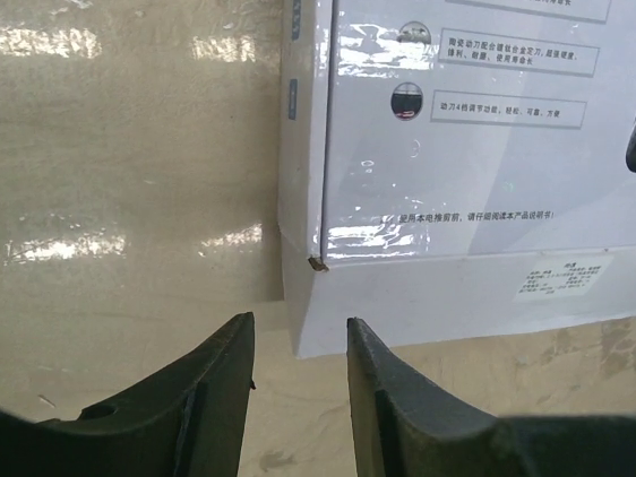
estimated depth of the surface at (x=516, y=330) - 24 centimeters
the surface at (x=360, y=261) camera distance - 18 centimeters
the surface at (x=310, y=284) depth value - 18 centimeters
nearest pick (the surface at (x=224, y=84), the surface at (x=454, y=126)) - the surface at (x=454, y=126)
the surface at (x=189, y=152)–the surface at (x=44, y=149) distance - 6 centimeters
depth of the surface at (x=189, y=152) - 20 centimeters
